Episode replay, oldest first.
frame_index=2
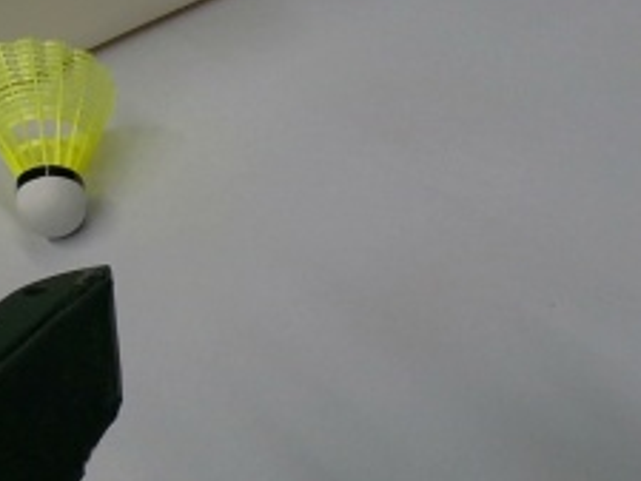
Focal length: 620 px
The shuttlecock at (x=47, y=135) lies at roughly 10.6 inches from the camera.
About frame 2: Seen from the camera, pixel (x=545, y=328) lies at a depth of 7.9 inches.
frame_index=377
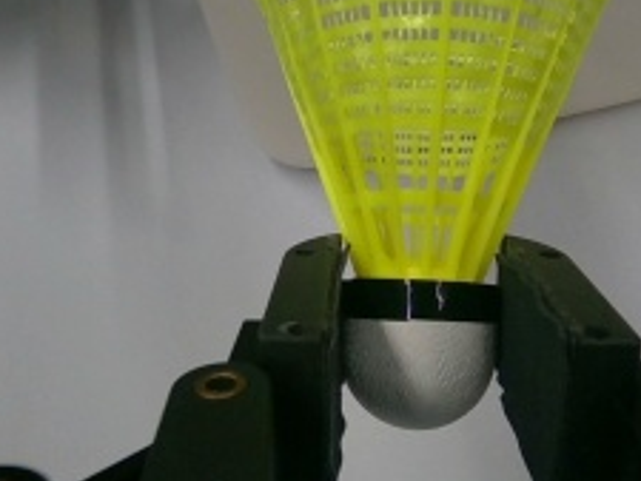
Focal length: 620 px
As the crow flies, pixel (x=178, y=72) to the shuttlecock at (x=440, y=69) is 11.3 inches.
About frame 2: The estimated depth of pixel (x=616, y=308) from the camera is 7.9 inches.
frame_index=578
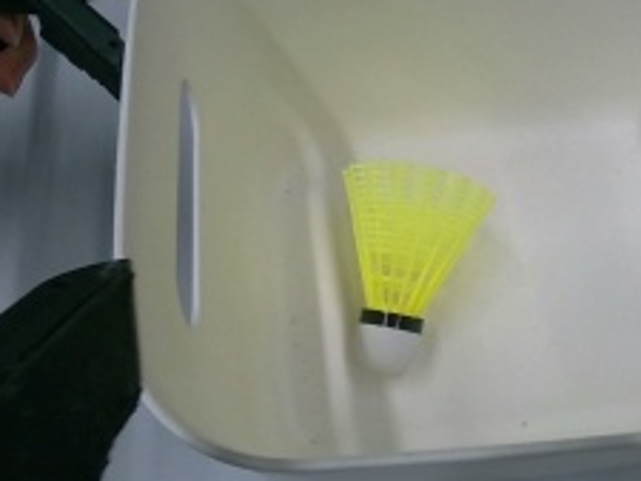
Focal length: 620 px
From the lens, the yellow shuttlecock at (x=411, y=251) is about 9.7 inches away.
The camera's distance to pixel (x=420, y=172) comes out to 9.9 inches.
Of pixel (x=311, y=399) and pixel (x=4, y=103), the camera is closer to pixel (x=311, y=399).
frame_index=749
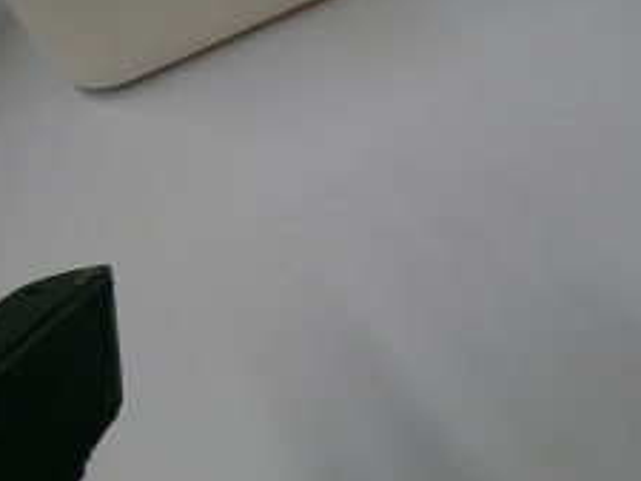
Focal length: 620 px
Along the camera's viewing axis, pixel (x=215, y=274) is 10.2 inches out.
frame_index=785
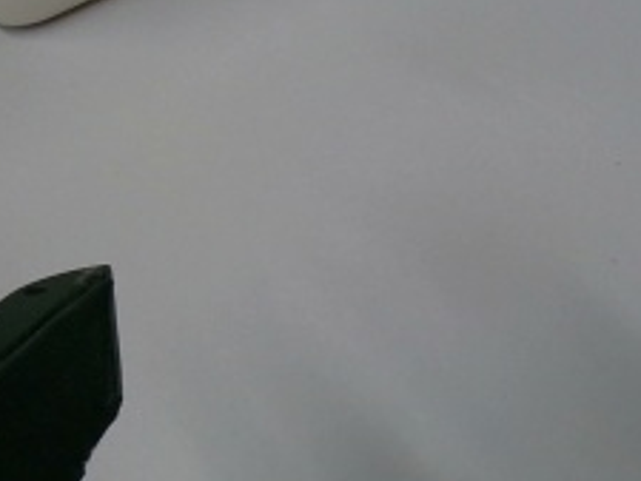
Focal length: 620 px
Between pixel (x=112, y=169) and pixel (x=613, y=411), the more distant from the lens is pixel (x=112, y=169).
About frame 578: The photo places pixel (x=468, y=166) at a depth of 12.0 inches.
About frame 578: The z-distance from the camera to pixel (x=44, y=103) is 13.4 inches.
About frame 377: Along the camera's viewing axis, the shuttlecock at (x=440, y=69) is 2.9 inches out.
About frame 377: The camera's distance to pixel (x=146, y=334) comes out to 10.4 inches.
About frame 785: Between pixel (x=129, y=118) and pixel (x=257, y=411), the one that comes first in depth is pixel (x=257, y=411).
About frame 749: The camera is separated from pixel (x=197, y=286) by 10.1 inches.
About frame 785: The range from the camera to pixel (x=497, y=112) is 9.7 inches.
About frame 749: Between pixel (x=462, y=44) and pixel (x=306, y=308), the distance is 7.0 inches.
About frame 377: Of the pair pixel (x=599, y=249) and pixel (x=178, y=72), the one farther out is pixel (x=178, y=72).
